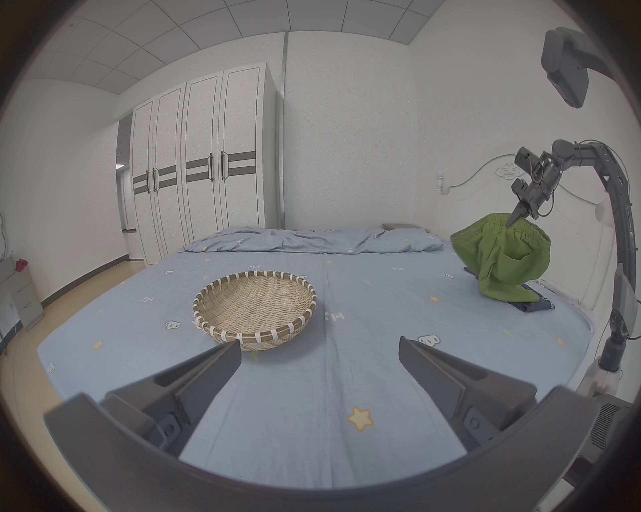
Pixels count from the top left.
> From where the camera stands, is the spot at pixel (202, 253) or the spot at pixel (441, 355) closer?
the spot at pixel (441, 355)
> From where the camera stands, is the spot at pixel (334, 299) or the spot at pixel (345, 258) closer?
the spot at pixel (334, 299)
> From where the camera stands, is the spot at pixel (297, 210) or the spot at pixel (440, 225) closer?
the spot at pixel (440, 225)
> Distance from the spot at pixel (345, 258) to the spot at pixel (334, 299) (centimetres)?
roughly 36.2 cm
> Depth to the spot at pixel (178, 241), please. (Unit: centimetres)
roughly 139.9 cm
